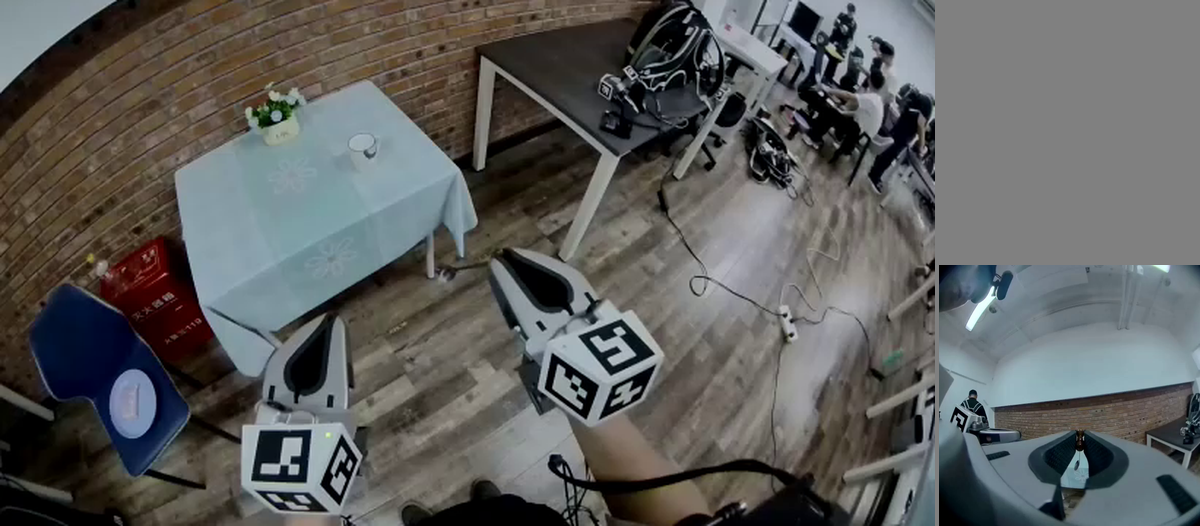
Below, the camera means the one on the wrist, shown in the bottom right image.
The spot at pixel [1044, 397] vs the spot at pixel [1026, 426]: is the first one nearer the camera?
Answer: yes
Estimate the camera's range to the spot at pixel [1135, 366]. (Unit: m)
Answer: 0.879 metres
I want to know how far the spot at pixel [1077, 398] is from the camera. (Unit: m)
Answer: 1.103 metres
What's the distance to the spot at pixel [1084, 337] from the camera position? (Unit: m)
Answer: 1.257 metres
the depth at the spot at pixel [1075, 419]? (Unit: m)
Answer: 1.175 metres
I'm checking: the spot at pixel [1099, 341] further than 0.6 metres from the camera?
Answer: yes
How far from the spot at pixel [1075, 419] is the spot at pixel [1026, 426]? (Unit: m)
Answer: 1.057 metres
